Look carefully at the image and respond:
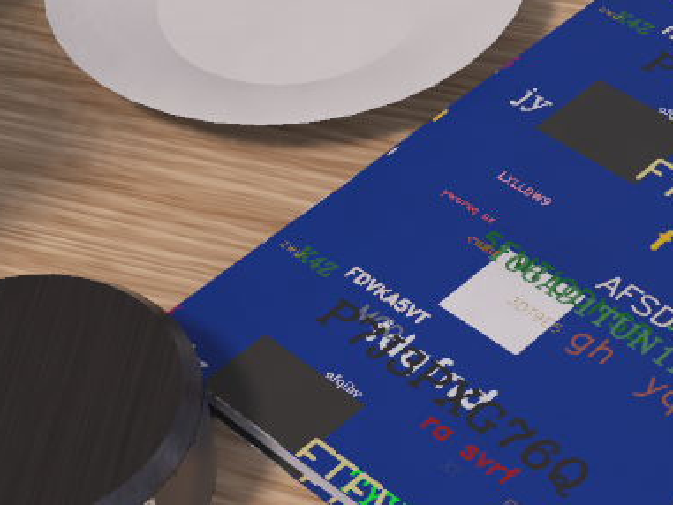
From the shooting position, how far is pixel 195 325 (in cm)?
47.3

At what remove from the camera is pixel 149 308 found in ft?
1.46

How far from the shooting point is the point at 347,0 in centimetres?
57.4

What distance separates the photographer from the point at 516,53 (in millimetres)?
557

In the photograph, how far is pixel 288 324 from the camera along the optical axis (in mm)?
471

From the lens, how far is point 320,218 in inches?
19.59

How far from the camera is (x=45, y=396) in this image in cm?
42.7
